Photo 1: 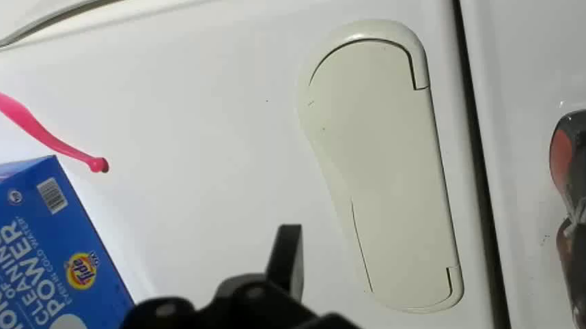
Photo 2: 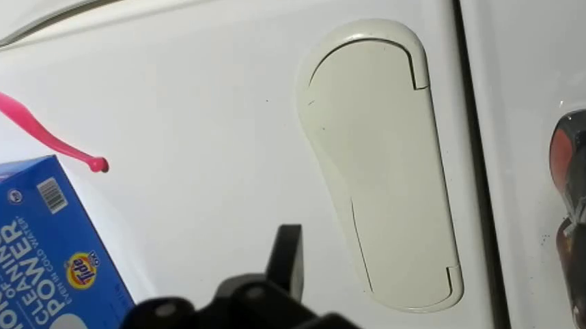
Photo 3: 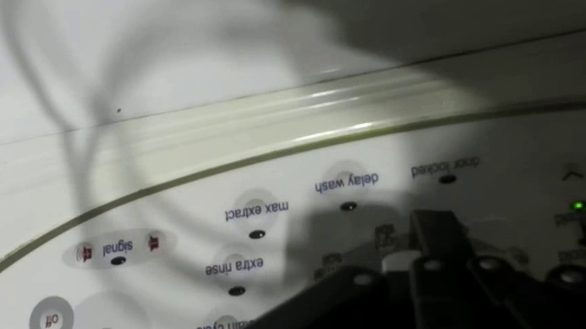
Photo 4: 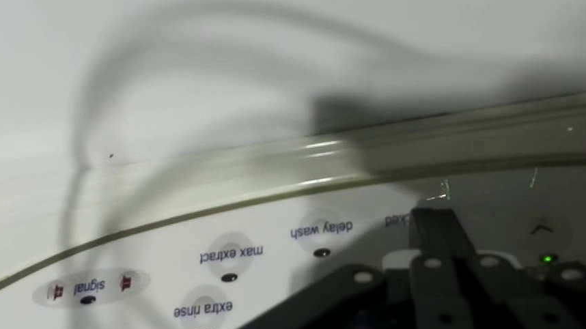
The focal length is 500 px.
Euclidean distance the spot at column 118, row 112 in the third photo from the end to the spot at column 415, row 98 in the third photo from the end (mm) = 340
